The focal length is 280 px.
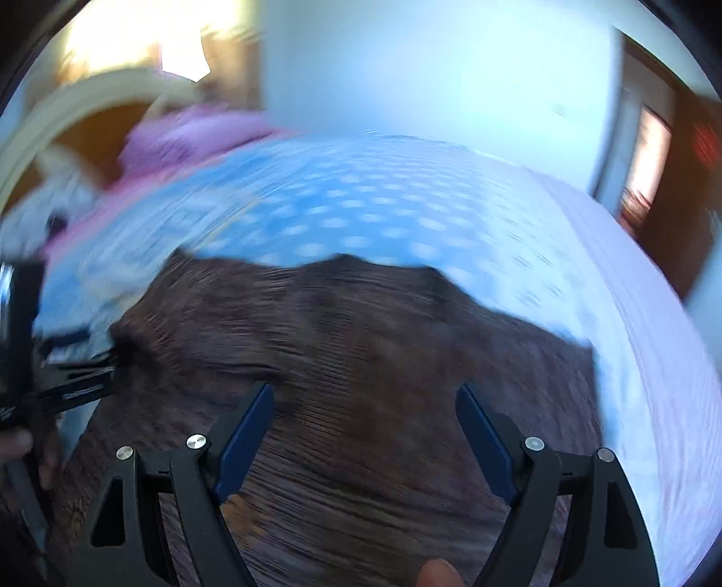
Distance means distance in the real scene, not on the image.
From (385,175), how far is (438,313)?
414mm

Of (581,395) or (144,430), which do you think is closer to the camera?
(144,430)

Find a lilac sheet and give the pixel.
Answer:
(631, 293)

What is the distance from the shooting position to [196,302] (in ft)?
0.775

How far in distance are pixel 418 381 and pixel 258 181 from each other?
19.61 inches

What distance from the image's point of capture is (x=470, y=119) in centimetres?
147.6

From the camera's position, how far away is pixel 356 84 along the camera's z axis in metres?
1.524

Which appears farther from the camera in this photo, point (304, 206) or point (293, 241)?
point (304, 206)

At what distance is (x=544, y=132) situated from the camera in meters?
1.330

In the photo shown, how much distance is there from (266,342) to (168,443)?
11.3 cm

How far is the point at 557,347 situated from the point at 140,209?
747 mm

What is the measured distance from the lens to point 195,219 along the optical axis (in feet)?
1.221

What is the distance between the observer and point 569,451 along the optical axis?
14.1 centimetres

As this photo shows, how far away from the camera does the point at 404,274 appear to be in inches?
10.69

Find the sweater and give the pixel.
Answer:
(362, 352)

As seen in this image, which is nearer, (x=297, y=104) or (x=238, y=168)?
(x=238, y=168)

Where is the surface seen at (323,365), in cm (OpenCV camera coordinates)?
(-2.9, 3.9, 19.7)

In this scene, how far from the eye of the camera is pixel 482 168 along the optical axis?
2.273ft

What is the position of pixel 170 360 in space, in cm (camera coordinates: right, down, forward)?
(-16.1, 4.1, 18.8)
